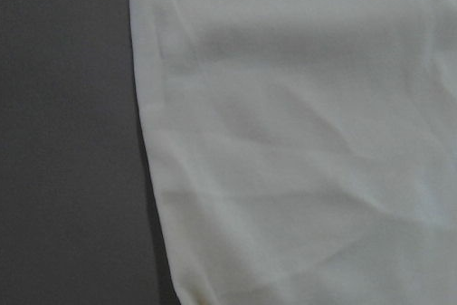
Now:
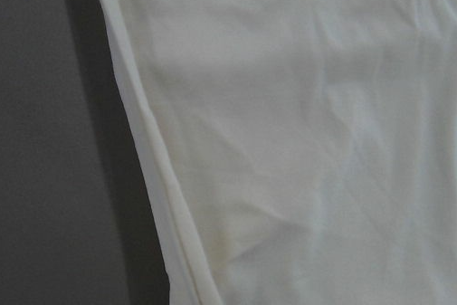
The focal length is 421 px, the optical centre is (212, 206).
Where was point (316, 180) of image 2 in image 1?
[425, 164]
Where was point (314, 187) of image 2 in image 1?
[423, 173]
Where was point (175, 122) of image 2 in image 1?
[260, 97]
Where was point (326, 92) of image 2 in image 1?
[434, 60]
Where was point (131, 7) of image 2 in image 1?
out of view
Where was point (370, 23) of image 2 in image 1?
out of view
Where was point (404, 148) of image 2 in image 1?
out of view
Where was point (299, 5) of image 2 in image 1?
out of view
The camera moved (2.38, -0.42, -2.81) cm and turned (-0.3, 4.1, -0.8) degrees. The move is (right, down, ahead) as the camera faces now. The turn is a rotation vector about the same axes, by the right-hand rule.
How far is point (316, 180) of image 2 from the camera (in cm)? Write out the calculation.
Same point in image 1: (425, 164)
Lens distortion: small
With the camera's turn undone = (425, 164) rotated by (0.3, -4.1, 0.8) degrees = (389, 166)
Parallax in x = 389 - 316 = 73 px
Pixels from centre = 389 - 212 = 177 px
Depth = (focal length × move right - pixels from centre × move ahead) / parallax = (421 × 2.38 - 177 × (-2.81)) / 73 = (1001.98 - (-497.37)) / 73 = 1499.35 / 73 = 20.5 cm
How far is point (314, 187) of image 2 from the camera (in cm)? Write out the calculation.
Same point in image 1: (423, 173)
Lens distortion: small
With the camera's turn undone = (423, 173) rotated by (0.3, -4.1, 0.8) degrees = (387, 175)
Parallax in x = 387 - 314 = 73 px
Pixels from centre = 387 - 212 = 175 px
Depth = (focal length × move right - pixels from centre × move ahead) / parallax = (421 × 2.38 - 175 × (-2.81)) / 73 = (1001.98 - (-491.75)) / 73 = 1493.73 / 73 = 20.5 cm
